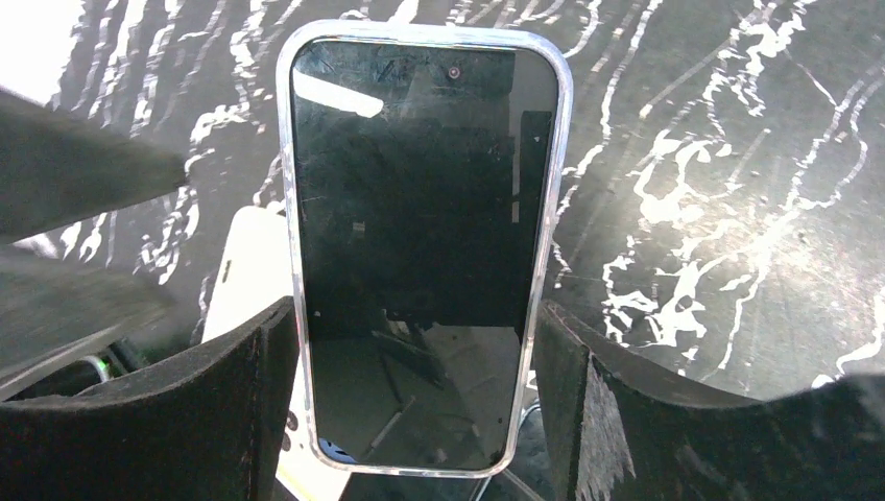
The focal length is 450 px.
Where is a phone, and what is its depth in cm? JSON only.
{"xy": [425, 109], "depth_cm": 11.5}
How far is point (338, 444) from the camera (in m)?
0.158
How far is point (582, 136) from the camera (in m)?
0.228
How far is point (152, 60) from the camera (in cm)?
39.4
